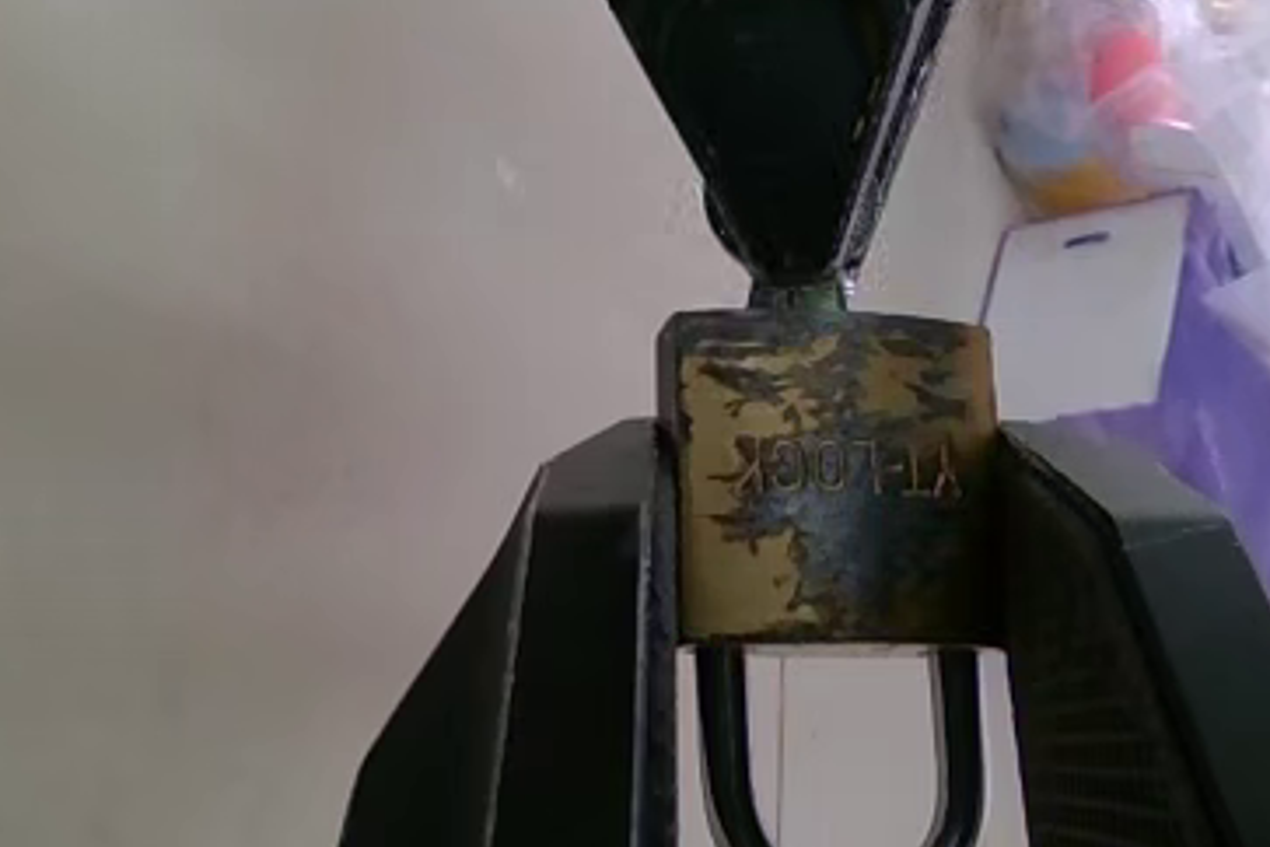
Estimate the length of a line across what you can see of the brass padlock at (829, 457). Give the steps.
True size ~ 2.3 cm
Edges: (829, 313), (829, 642)
Apparent size = 642 - 313 = 329 px
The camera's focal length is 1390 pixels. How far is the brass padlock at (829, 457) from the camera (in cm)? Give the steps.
Distance = focal length * true size / apparent size = 1390 * 2.3 / 329 = 9.7 cm
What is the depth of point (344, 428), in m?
0.196
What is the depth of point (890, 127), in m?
0.098
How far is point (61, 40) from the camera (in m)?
0.170
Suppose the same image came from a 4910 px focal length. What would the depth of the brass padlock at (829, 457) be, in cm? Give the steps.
Distance = focal length * true size / apparent size = 4910 * 2.3 / 329 = 34.3 cm
